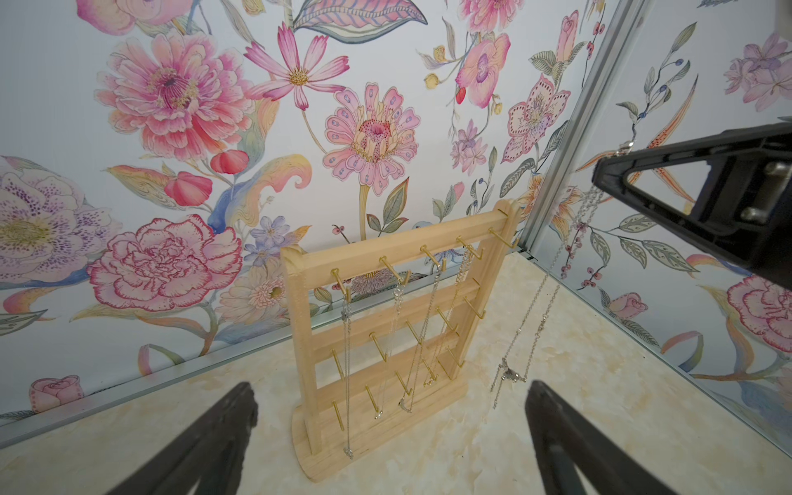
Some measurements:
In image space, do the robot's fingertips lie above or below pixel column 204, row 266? below
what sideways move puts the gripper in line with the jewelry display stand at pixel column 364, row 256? 2.2 centimeters left
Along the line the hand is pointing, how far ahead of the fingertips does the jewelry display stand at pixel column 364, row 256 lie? ~12.2 centimeters
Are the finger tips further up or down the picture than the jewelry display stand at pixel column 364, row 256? down
